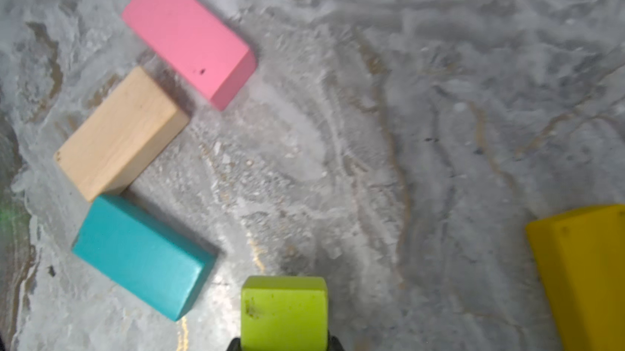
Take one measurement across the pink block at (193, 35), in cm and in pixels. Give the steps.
True size ≈ 2.9 cm
Edge pixels: (168, 63), (214, 14)
Size in the image = √((214 − 168)² + (63 − 14)²) = 67 px
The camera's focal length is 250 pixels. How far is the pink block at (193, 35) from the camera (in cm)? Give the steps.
Distance from the camera = focal length × true size / size in the image = 250 × 2.9 / 67 = 10.8 cm
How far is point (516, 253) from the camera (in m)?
0.112
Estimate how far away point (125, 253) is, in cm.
11.3
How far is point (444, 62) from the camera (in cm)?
11.7
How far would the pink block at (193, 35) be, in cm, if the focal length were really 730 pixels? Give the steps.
Distance from the camera = focal length × true size / size in the image = 730 × 2.9 / 67 = 31.6 cm
